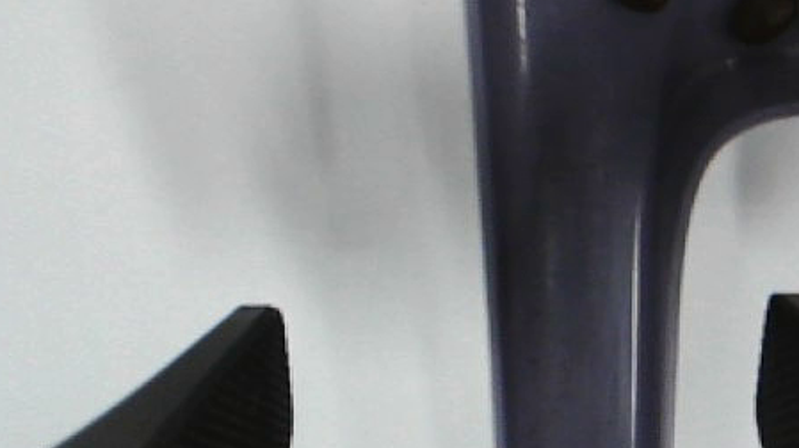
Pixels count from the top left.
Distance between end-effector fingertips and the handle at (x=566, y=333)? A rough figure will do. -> About 3 cm.
